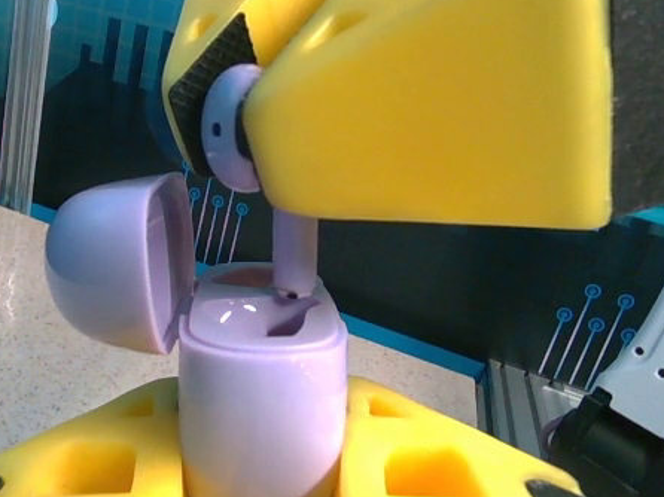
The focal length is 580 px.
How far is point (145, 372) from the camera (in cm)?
56.1
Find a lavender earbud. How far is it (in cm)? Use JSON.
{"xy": [227, 130], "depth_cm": 7.0}
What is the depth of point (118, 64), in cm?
81.7
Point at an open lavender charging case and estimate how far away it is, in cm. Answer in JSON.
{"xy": [262, 420], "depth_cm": 6.1}
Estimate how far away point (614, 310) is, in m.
0.676
